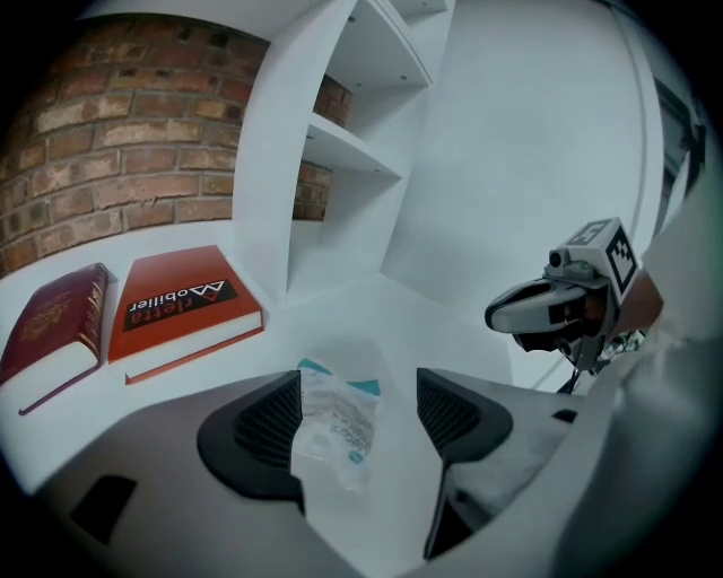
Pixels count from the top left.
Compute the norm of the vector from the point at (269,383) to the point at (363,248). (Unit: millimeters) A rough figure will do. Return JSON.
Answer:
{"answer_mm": 412}
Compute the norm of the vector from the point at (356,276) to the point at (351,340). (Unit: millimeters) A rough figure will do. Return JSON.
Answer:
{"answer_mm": 197}
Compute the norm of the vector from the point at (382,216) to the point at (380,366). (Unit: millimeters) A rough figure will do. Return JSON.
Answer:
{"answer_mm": 335}
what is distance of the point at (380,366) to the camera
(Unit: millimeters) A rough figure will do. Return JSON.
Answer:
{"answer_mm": 196}
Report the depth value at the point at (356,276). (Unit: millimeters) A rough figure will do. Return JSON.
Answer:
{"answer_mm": 394}
